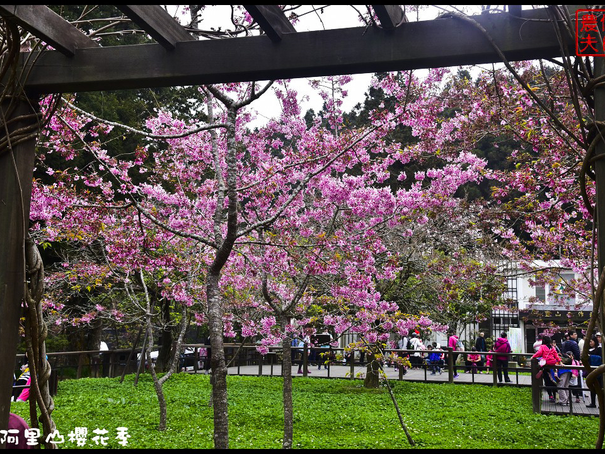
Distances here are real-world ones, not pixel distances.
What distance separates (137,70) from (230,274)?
6785mm

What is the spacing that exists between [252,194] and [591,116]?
20.2ft

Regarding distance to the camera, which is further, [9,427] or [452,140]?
[452,140]

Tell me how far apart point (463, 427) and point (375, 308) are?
2.36 meters

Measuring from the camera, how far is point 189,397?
11.0 metres

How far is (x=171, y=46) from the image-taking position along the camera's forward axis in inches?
98.0

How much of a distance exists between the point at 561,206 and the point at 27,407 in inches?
374

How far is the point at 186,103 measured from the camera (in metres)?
16.5

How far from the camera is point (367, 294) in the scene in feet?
28.8

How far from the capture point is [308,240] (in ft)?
28.0

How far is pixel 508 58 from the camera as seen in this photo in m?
2.13

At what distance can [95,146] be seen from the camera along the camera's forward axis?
19.3 ft

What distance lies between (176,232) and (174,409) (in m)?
6.01

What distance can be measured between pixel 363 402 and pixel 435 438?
3.18m

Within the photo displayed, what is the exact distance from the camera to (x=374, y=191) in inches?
328

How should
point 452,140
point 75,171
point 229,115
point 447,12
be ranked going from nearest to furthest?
point 447,12 < point 229,115 < point 452,140 < point 75,171

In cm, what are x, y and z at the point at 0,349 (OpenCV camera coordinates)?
(-136, 55, 233)

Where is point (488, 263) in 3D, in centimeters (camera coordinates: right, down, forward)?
(580, 113, 1587)

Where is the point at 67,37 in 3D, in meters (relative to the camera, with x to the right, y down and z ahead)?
(-1.17, -0.94, 2.56)

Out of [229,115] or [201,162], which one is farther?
[201,162]

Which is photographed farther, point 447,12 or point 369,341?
point 369,341

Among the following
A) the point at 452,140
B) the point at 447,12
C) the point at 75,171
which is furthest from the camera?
the point at 75,171

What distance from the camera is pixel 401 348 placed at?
18.4 m
